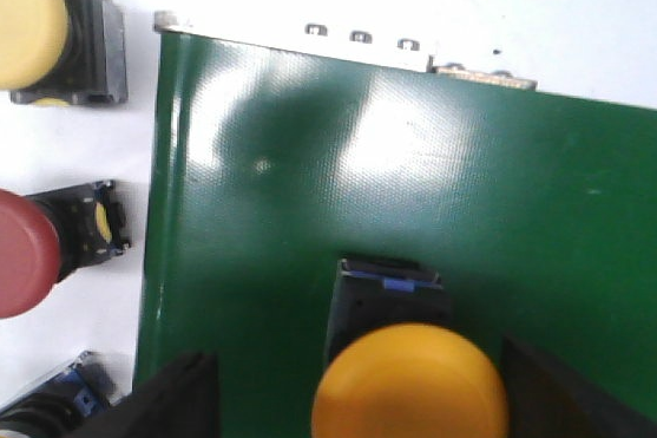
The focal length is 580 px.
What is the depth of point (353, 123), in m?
0.172
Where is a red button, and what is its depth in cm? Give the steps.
Position in the image: (19, 247)
Edges: (20, 196), (20, 313)
Size in pixels = 313 - 196 = 117 px
Real size ≈ 3.4 cm
Distance = focal length · real size / size in pixels = 580 · 3.4 / 117 = 16.9 cm
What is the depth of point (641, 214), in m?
0.185
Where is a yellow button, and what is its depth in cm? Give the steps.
Position in the image: (409, 414)
Edges: (311, 420), (507, 420)
Size in pixels = 507 - 311 = 196 px
Real size ≈ 4.0 cm
Distance = focal length · real size / size in pixels = 580 · 4.0 / 196 = 11.8 cm
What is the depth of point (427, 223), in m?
0.180
